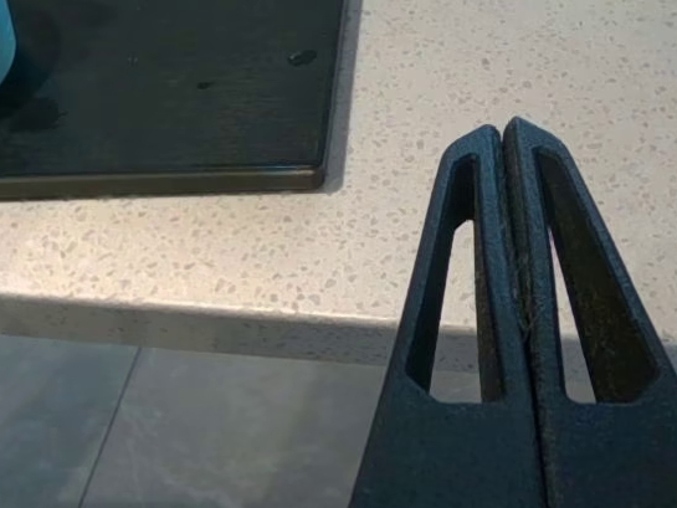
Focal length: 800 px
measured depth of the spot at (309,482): 1.096 m
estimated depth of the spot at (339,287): 0.310 m
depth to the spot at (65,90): 0.398 m
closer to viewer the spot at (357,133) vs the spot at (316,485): the spot at (357,133)
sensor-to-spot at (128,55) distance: 0.406 m
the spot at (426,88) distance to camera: 0.363 m
